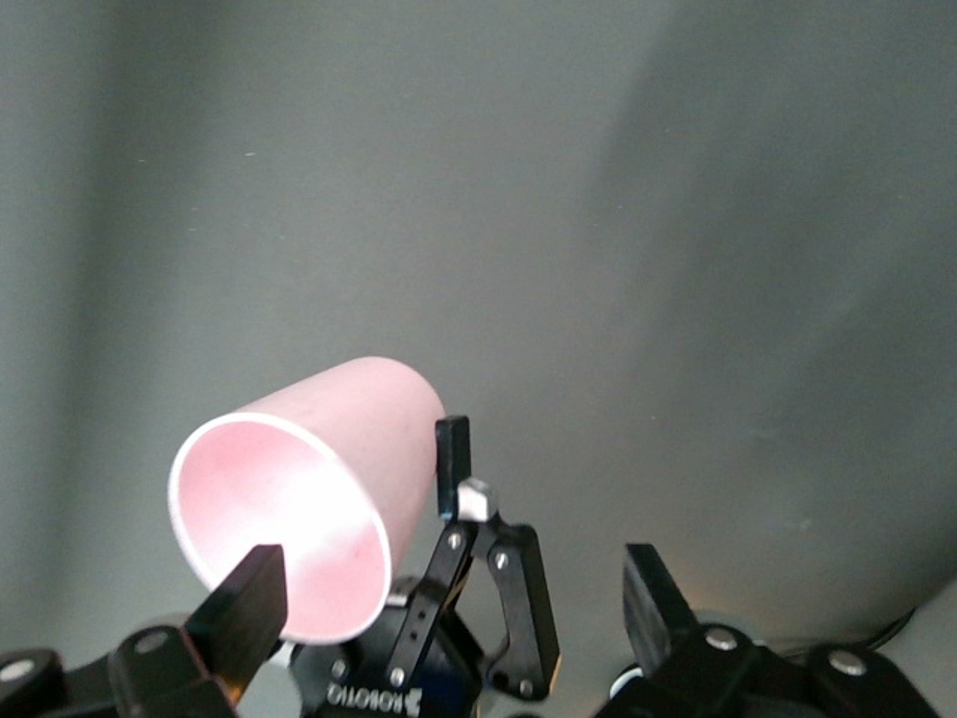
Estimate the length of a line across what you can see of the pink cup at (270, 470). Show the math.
True size: about 8.6 cm
Endpoints: (189, 437), (412, 529)
Size in the image = sqrt((412 - 189)^2 + (529 - 437)^2) = 241 px
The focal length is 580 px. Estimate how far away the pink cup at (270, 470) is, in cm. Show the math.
Depth = focal length * true size / size in the image = 580 * 8.6 / 241 = 20.7 cm
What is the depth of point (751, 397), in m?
0.616
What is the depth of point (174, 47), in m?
0.511
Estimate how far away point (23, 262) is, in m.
0.614
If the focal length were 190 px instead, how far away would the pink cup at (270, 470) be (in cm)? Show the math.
Depth = focal length * true size / size in the image = 190 * 8.6 / 241 = 6.8 cm
